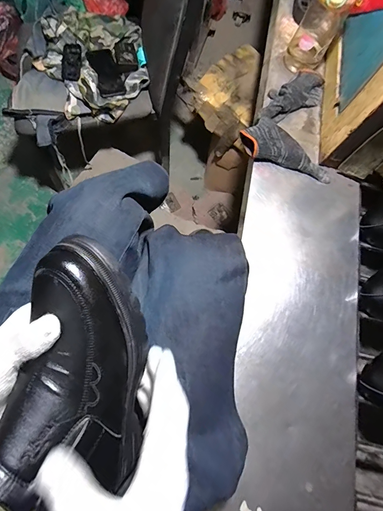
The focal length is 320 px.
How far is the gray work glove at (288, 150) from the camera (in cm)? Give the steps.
Edge pixels: (258, 120), (327, 183)
Actual span ≈ 17.9 cm
Apparent span = √((327 − 258)² + (183 − 120)²) = 93 px
Distance = focal length × actual span ÷ apparent span = 320 × 17.9 ÷ 93 = 61.6 cm
